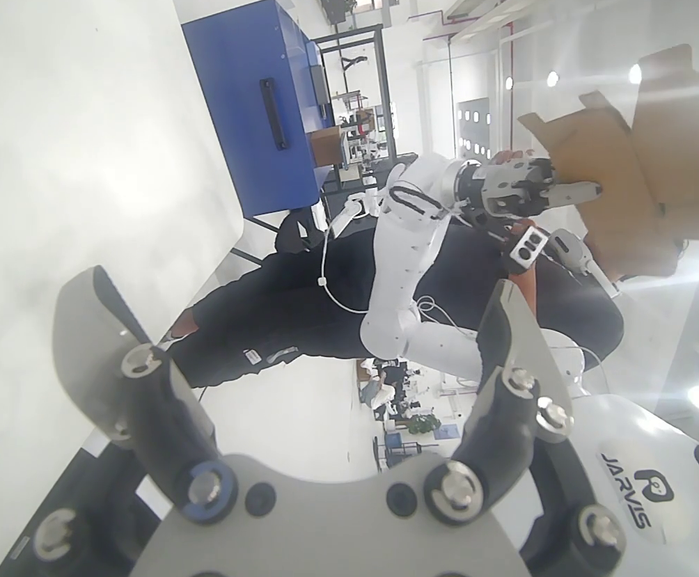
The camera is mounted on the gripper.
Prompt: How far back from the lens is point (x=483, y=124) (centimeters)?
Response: 670.9

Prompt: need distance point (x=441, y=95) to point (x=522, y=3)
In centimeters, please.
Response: 199.6

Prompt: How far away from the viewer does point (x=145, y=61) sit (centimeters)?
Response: 40.9

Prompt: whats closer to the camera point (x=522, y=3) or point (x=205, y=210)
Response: point (x=205, y=210)

